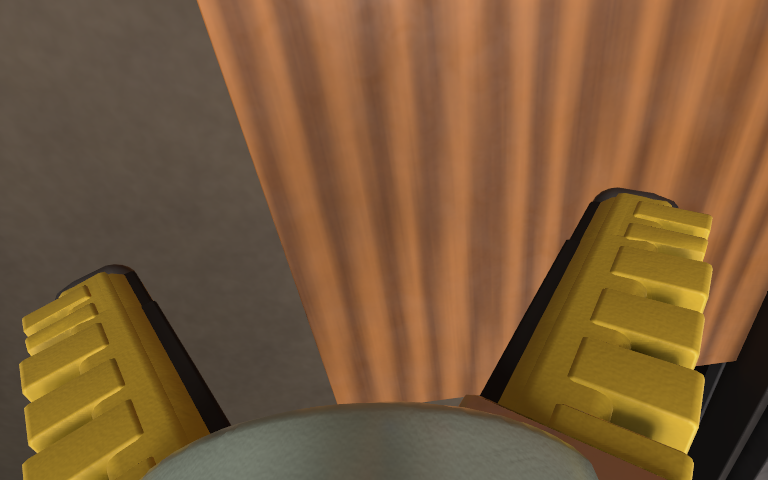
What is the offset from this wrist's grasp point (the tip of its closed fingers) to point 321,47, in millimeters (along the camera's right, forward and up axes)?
(-43, 221, 158)

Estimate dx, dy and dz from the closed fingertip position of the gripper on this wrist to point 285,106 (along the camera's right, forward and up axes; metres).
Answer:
(-0.077, 0.245, 0.119)

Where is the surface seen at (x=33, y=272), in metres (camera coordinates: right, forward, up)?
(-1.202, 1.506, -0.111)

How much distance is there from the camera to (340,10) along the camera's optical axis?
0.33 m

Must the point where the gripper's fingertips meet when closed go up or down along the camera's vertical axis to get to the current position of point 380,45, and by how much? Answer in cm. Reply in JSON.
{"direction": "up", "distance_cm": 16.0}

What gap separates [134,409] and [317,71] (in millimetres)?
321

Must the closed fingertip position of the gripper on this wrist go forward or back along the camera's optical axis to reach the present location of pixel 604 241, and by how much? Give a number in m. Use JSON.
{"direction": "back", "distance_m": 0.030}

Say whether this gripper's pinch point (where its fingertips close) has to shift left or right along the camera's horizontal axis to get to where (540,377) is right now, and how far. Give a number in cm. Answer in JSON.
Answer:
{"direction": "right", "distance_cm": 2.8}

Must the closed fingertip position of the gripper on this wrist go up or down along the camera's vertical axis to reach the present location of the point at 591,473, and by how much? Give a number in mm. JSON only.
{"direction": "down", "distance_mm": 17}

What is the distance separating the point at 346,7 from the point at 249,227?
120.1cm

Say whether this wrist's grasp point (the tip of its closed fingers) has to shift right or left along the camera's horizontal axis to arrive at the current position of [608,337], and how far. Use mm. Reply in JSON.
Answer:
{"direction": "right", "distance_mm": 40}

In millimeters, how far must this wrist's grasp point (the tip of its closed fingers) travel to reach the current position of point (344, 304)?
378

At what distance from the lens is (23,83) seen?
3.813 feet

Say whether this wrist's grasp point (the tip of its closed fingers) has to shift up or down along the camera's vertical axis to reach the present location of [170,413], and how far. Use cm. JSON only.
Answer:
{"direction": "down", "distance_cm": 1.8}

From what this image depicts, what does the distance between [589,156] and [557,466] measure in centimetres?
40.6

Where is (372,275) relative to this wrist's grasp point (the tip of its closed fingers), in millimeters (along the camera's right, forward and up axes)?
(-7, 349, -29)

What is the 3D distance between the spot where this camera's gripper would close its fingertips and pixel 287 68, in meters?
0.28

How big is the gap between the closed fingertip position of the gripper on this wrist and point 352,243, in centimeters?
32.6

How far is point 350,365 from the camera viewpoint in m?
0.55

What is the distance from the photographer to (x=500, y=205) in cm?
42.5
